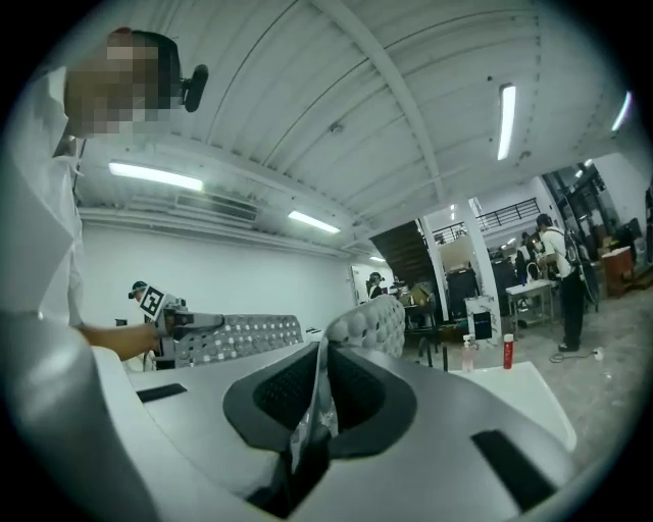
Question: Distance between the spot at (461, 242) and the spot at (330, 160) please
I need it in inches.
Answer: 152.5 in

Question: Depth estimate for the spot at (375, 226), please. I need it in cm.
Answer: 361.7 cm

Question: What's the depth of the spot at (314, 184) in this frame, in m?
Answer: 2.133 m

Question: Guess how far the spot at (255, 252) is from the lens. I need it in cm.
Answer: 298.1 cm

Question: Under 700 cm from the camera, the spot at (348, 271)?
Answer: Yes

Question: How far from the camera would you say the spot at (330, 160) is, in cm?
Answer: 174.4 cm

